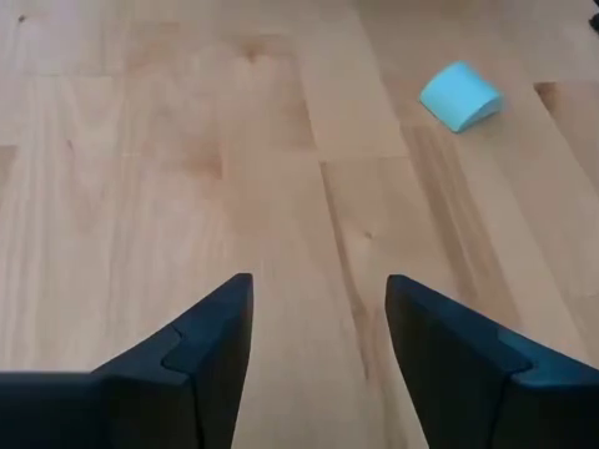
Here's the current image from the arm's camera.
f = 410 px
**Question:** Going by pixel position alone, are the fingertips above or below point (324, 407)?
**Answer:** above

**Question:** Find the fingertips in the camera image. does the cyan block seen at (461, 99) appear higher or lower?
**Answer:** higher

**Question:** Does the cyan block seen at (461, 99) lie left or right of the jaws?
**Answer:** right

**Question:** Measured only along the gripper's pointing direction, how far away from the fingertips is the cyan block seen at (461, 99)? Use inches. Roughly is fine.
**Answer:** about 5 in

